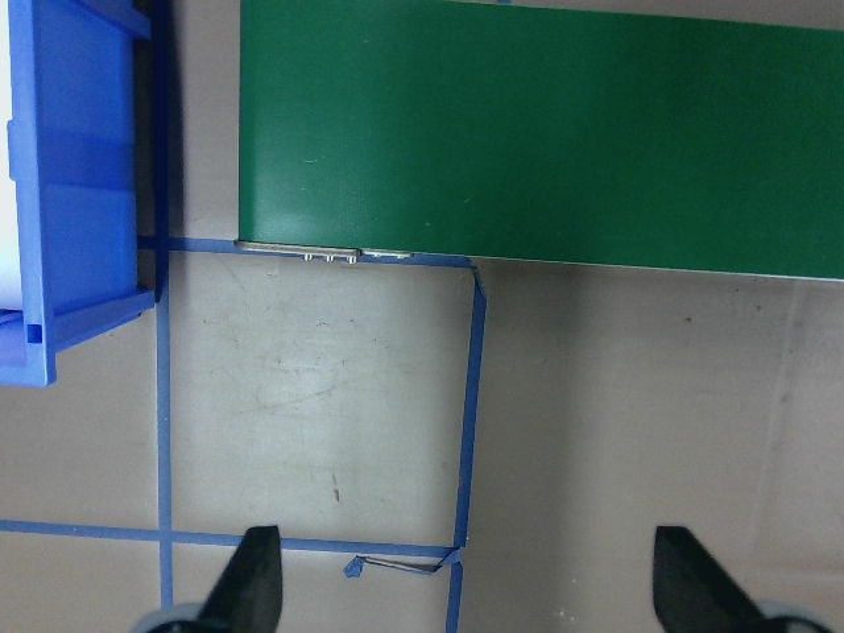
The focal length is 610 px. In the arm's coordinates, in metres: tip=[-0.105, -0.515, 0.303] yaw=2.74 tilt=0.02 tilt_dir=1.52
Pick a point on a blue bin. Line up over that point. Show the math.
Blue bin: pixel (71, 128)
Spot straight below the gripper: (441, 339)
Gap right in the picture ≈ -0.216 m
Gap up in the picture ≈ 0.145 m
Picture right, in the arm's axes = (cos(yaw), sin(yaw)) = (cos(2.74), sin(2.74)) = (-0.920, 0.391)
Picture up, in the arm's axes = (-sin(yaw), cos(yaw)) = (-0.391, -0.920)
Move = gap right · picture right + gap up · picture up = -0.216 · (-0.920, 0.391) + 0.145 · (-0.391, -0.920) = (0.142, -0.218) m
Goal = tip + move = (-0.105, -0.515) + (0.142, -0.218) = (0.037, -0.733) m
Distance to move = √(0.142² + (-0.218)²) = 0.260 m
Lined up before moving (within 0.02 m)? 0.260 ≥ 0.02, so no
